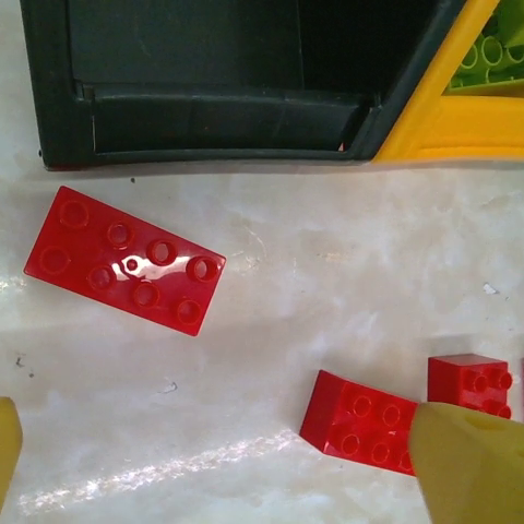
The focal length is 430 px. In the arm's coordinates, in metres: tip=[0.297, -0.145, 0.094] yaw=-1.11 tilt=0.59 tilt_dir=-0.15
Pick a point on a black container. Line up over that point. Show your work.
Black container: at (258, 73)
Going straight down, the gripper lands at: (141, 356)
Gap right in the picture ≈ 0.047 m
Gap up in the picture ≈ 0.117 m
Picture right, in the arm's axes = (cos(yaw), sin(yaw)) = (cos(-1.11), sin(-1.11)) = (0.445, -0.896)
Picture up, in the arm's axes = (-sin(yaw), cos(yaw)) = (0.896, 0.445)
Move = gap right × picture right + gap up × picture up = 0.047 × (0.445, -0.896) + 0.117 × (0.896, 0.445) = (0.126, 0.010) m
Goal = tip + move = (0.297, -0.145) + (0.126, 0.010) = (0.423, -0.135) m
Distance to move = √(0.126² + 0.010²) = 0.126 m
Lined up to begin with (within 0.02 m)? 0.126 ≥ 0.02, so no
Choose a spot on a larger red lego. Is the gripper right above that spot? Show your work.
Larger red lego: at (95, 251)
Going straight down, the gripper lands at: (141, 356)
Gap right in the picture ≈ -0.020 m
Gap up in the picture ≈ 0.040 m
Picture right, in the arm's axes = (cos(yaw), sin(yaw)) = (cos(-1.11), sin(-1.11)) = (0.445, -0.896)
Picture up, in the arm's axes = (-sin(yaw), cos(yaw)) = (0.896, 0.445)
Move = gap right × picture right + gap up × picture up = -0.020 × (0.445, -0.896) + 0.040 × (0.896, 0.445) = (0.027, 0.036) m
Goal = tip + move = (0.297, -0.145) + (0.027, 0.036) = (0.324, -0.109) m
Distance to move = √(0.027² + 0.036²) = 0.045 m
Lined up (within 0.02 m)? 0.045 ≥ 0.02, so no
